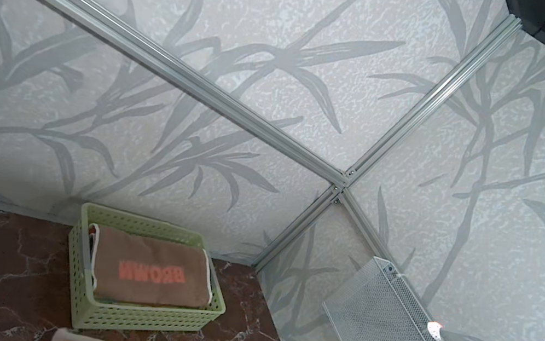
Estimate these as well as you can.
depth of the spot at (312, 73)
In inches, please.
31.4 inches
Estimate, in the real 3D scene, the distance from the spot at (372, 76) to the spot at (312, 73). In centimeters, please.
16.4 centimeters
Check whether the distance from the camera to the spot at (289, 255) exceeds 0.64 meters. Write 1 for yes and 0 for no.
1
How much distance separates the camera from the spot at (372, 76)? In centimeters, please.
86.3 centimeters
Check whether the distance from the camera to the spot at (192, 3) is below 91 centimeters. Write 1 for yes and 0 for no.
1
